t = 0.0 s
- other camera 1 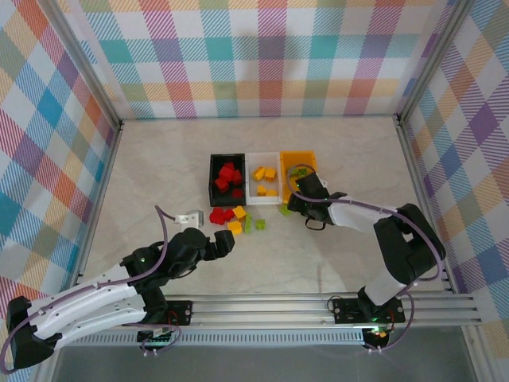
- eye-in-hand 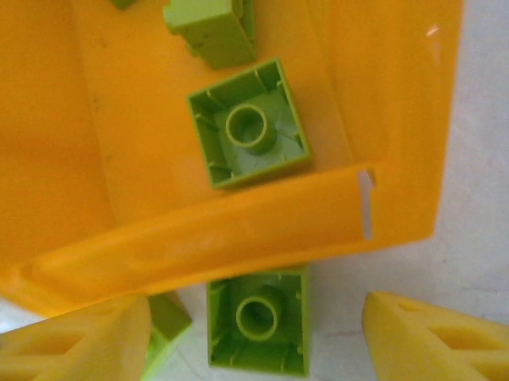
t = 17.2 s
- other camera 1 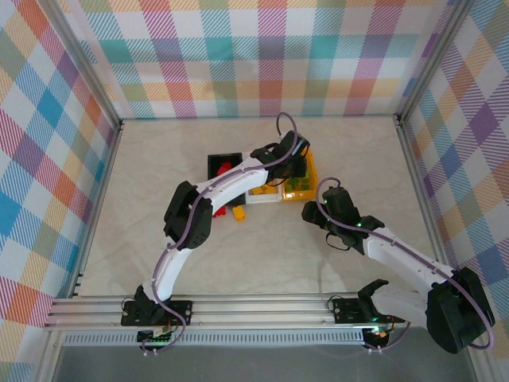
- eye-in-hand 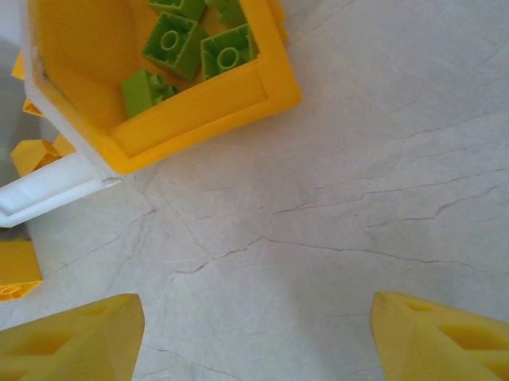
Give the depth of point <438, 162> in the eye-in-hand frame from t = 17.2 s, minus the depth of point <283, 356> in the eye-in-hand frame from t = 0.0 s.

5.5 centimetres

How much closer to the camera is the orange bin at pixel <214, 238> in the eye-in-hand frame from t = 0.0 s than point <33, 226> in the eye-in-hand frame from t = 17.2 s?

18.9 centimetres

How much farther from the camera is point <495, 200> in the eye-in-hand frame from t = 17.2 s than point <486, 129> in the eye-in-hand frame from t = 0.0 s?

4.0 centimetres

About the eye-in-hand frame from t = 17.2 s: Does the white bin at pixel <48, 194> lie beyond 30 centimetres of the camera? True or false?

false

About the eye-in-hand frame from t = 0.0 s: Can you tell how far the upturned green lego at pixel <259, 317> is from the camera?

10.5 centimetres

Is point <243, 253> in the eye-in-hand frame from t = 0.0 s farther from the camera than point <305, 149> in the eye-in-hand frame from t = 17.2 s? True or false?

false

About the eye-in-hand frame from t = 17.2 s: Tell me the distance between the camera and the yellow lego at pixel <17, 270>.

24.4 centimetres

